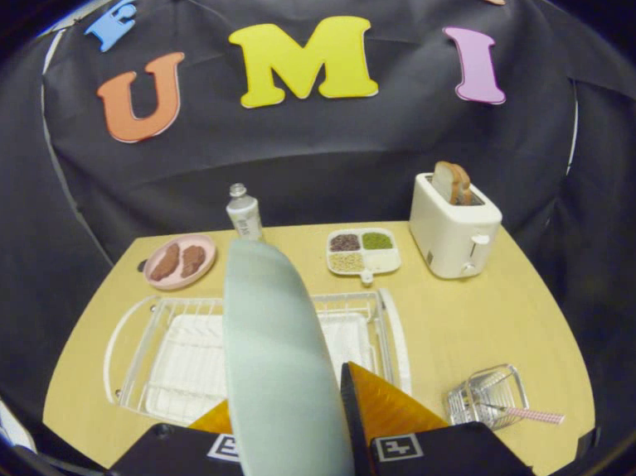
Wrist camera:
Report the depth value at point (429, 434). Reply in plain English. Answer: Close to 5.6 centimeters.
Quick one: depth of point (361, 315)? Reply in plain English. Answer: Maybe 45.3 centimeters.
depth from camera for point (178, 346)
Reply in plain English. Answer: About 41.6 centimeters from the camera.
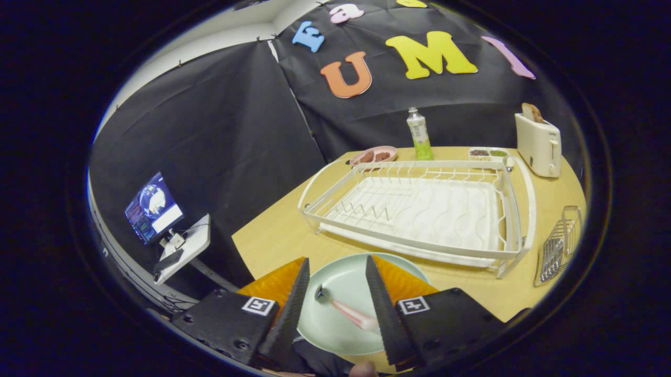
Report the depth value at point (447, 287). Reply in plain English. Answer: Close to 15.7 centimeters.
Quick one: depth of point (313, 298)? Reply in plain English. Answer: Maybe 20.4 centimeters.
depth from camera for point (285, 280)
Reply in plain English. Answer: About 9.2 centimeters from the camera.
